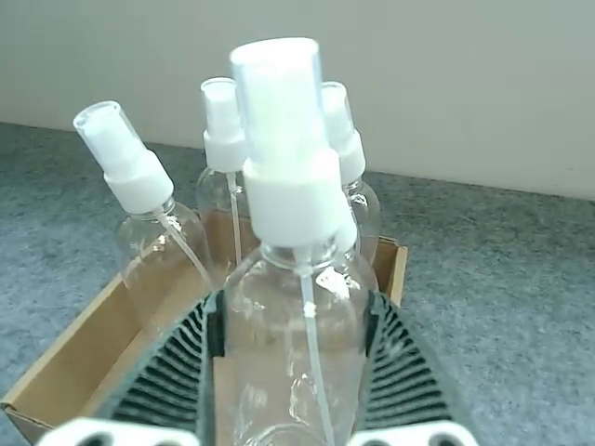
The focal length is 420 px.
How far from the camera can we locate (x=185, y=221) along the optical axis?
193mm

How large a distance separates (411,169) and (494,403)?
240mm

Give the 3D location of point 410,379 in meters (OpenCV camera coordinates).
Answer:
(0.022, 0.034, 0.091)

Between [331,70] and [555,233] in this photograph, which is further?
[331,70]

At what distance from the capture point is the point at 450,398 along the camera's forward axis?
0.085m

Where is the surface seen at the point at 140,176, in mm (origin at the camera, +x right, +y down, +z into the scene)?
(-66, -19, 165)

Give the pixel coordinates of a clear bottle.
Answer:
(297, 326)

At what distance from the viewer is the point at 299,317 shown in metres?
0.108

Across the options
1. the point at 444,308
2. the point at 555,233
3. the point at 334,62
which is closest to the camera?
the point at 444,308

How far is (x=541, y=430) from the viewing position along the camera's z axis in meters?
0.205

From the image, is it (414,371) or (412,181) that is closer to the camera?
(414,371)

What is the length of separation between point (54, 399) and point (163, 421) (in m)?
0.155

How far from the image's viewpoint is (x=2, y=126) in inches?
19.95

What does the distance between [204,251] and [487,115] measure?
0.272 m

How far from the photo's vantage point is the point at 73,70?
45.1 cm

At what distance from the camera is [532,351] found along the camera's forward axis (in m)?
0.242

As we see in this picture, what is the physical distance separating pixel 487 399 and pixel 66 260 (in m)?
0.293

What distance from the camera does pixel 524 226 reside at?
338 millimetres
